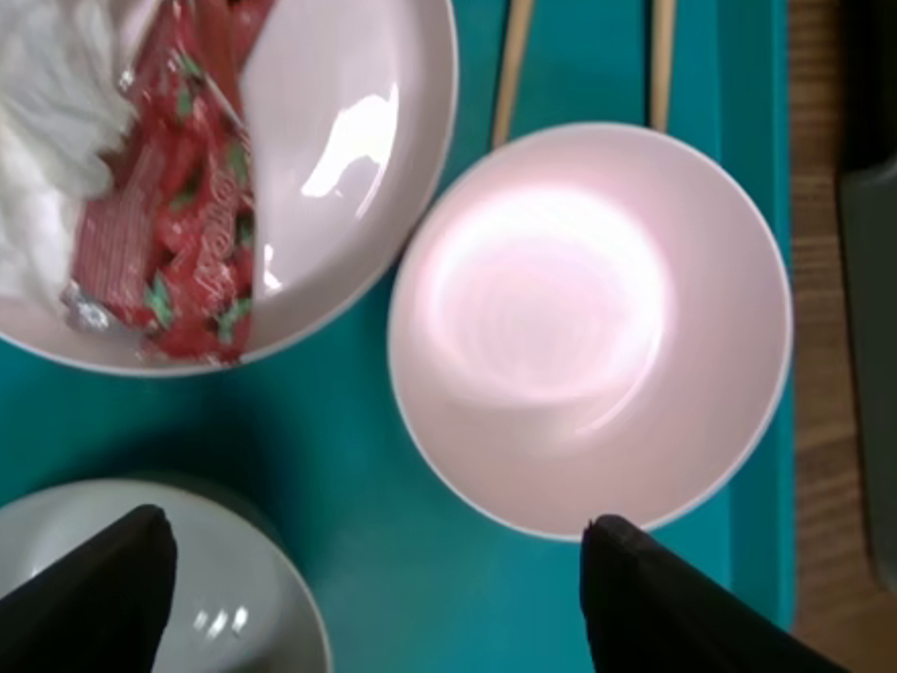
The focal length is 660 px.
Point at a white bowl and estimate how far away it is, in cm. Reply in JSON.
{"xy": [582, 328], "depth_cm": 22.7}
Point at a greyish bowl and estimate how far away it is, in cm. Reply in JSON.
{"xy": [202, 568], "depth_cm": 21.8}
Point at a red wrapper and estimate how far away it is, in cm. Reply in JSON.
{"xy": [167, 165], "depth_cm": 18.6}
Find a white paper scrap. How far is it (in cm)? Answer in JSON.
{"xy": [3, 114], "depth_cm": 18.9}
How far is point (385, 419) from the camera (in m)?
0.235
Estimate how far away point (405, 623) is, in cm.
24.1
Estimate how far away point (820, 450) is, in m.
0.252
